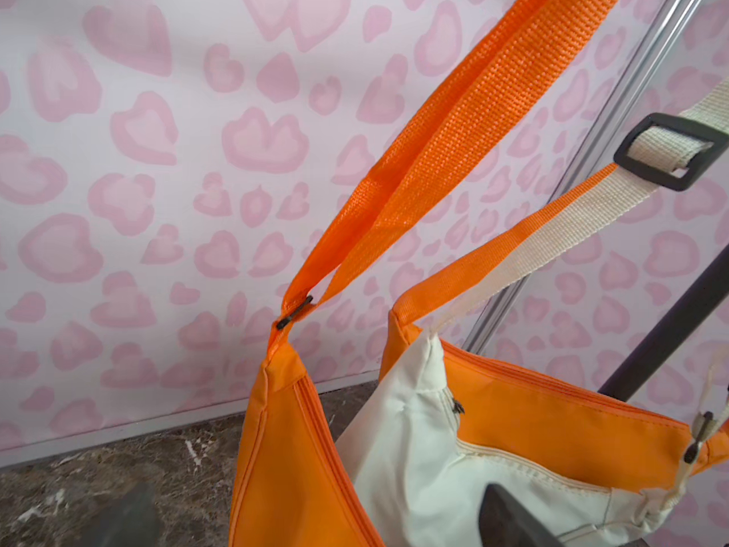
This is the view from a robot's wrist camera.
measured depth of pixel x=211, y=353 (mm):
513
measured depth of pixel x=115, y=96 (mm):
314
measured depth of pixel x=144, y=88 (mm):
325
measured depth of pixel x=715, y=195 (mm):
641
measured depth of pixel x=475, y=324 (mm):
902
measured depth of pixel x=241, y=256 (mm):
467
